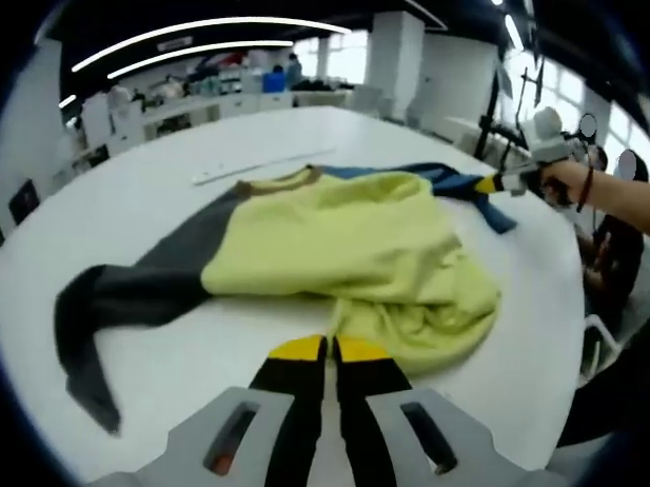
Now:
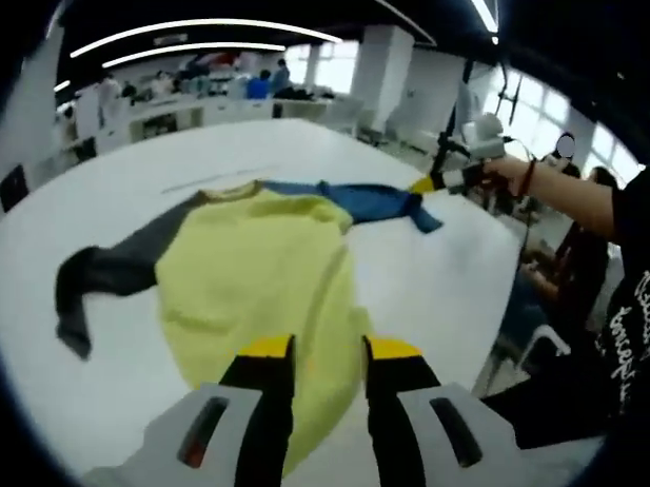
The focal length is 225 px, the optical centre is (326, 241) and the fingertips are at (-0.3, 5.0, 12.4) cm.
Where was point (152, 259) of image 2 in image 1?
[196, 269]
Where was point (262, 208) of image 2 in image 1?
[332, 195]
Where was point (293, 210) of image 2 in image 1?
[373, 195]
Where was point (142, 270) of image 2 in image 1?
[183, 286]
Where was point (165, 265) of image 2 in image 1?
[217, 272]
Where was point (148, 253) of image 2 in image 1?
[188, 262]
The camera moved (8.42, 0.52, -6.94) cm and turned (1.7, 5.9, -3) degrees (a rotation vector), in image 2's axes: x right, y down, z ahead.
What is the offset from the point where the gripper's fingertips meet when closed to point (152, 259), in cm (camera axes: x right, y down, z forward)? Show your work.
In image 1: (196, 269)
Lens distortion: too large to triangulate
Estimated depth ≈ 22.5 cm
Right of the camera ≈ -22.6 cm
Down from the camera ≈ 2.3 cm
From the fingertips = (right, down, depth) - fingertips = (-22.6, 2.3, 22.5) - (-0.3, 5.0, 12.4) = (-22.3, -2.7, 10.1) cm
Between the fingers? no
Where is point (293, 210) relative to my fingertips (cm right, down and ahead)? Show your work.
In image 1: (373, 195)
Lens distortion: small
Corrected for the turn = (373, 195) rotated by (-1.7, -5.9, 3) degrees = (351, 204)
Shift in x = 351 - 293 = 58 px
Pixels from centre = 351 - 326 = 25 px
Depth = (focal length × move right - pixels from centre × move ahead) / shift = (225 × 8.42 - 25 × (-6.94)) / 58 = (1894.5 - (-173.5)) / 58 = 2068 / 58 = 35.7 cm
Right of the camera ≈ -5.4 cm
Down from the camera ≈ -5.1 cm
From the fingertips = (right, down, depth) - fingertips = (-5.4, -5.1, 35.7) - (-0.3, 5.0, 12.4) = (-5.1, -10.1, 23.3) cm
Between the fingers? no
